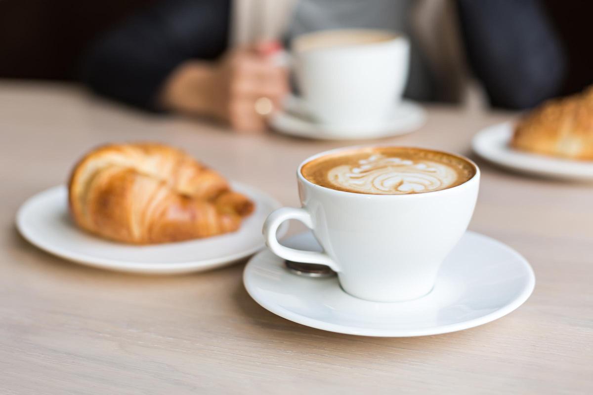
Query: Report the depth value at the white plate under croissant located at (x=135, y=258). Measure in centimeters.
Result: Around 59.2 centimeters
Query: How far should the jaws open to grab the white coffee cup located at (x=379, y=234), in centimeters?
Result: Around 10.6 centimeters
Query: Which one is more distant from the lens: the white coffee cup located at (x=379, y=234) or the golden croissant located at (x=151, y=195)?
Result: The golden croissant
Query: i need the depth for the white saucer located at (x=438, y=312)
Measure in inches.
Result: Around 20.2 inches
